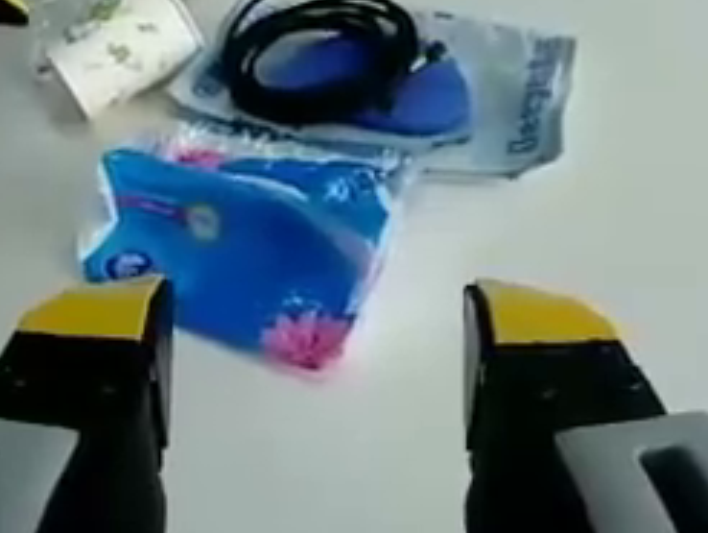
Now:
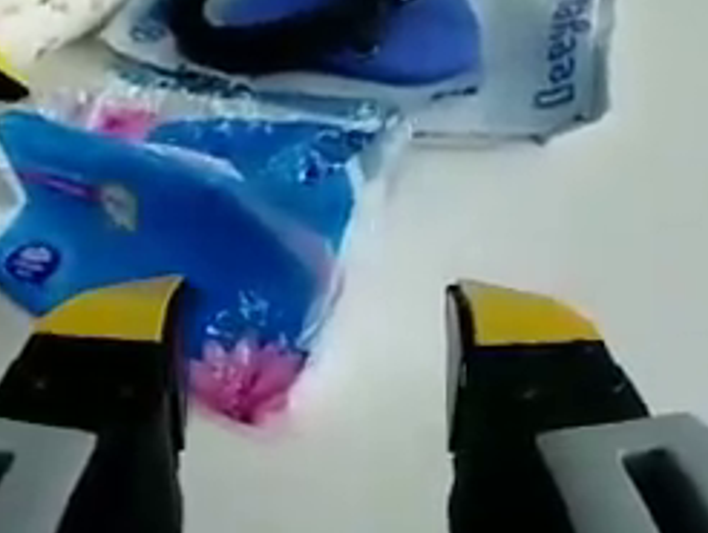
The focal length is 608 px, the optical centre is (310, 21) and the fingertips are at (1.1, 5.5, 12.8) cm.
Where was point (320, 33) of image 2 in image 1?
[349, 96]
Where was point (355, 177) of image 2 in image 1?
[384, 199]
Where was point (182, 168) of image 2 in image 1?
[259, 192]
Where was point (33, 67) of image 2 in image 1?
[108, 112]
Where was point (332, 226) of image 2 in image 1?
[371, 231]
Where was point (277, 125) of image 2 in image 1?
[322, 163]
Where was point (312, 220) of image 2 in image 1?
[357, 227]
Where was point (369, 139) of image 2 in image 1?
[390, 174]
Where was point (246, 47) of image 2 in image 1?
[290, 104]
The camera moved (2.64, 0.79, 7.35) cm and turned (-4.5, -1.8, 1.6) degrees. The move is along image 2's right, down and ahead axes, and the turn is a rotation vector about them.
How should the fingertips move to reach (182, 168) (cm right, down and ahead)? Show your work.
Match in image 1: (259, 192)
Lens distortion: small
Corrected for the turn = (259, 192) rotated by (4.5, 1.8, -1.6) degrees = (283, 142)
Shift in x = 283 − 182 = 101 px
Pixels from centre = 283 − 310 = -27 px
Depth = (focal length × move right − pixels from centre × move ahead) ÷ shift = (608 × 2.64 − (-27) × 7.35) ÷ 101 = (1605.12 − (-198.45)) ÷ 101 = 1803.57 ÷ 101 = 17.9 cm
Right of the camera ≈ -3.9 cm
Down from the camera ≈ 4.5 cm
From the fingertips = (right, down, depth) − fingertips = (-3.9, 4.5, 17.9) − (1.1, 5.5, 12.8) = (-5.0, -1.0, 5.1) cm
Between the fingers? no
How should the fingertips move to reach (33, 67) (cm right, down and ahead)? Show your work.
Match in image 1: (108, 112)
Lens distortion: too large to triangulate
Depth by eye ≈ 28.8 cm
Right of the camera ≈ -14.2 cm
Down from the camera ≈ 2.4 cm
From the fingertips = (right, down, depth) − fingertips = (-14.2, 2.4, 28.8) − (1.1, 5.5, 12.8) = (-15.3, -3.1, 16.0) cm
Between the fingers? no
